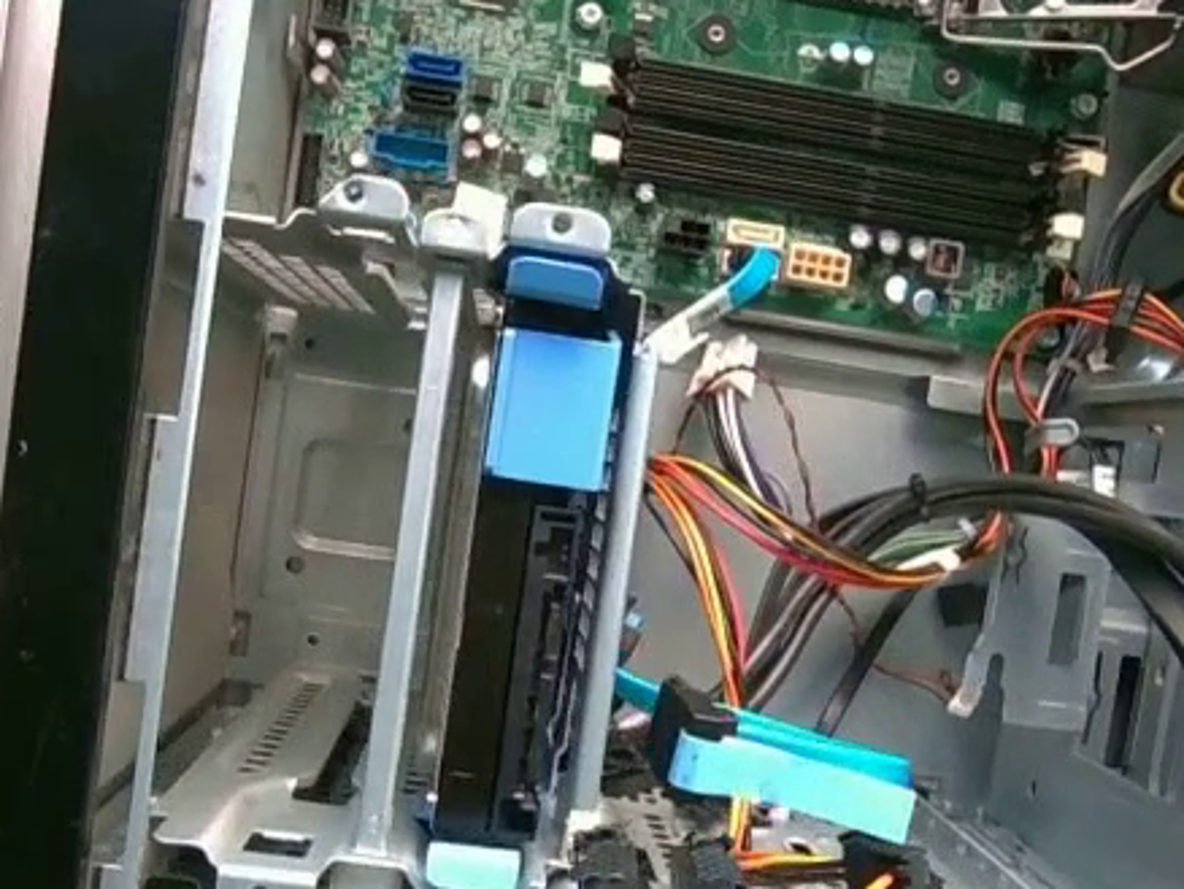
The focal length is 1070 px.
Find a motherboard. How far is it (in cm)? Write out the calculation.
Location: (671, 36)
Edge pixels: (312, 25), (1100, 104)
Apparent size = sqrt((1100 - 312)**2 + (104 - 25)**2) = 792 px
Real size ~ 24.5 cm
Depth = focal length * real size / apparent size = 1070 * 24.5 / 792 = 33.1 cm
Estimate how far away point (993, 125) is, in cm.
33.0
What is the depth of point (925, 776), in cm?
36.3
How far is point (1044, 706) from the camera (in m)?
0.30
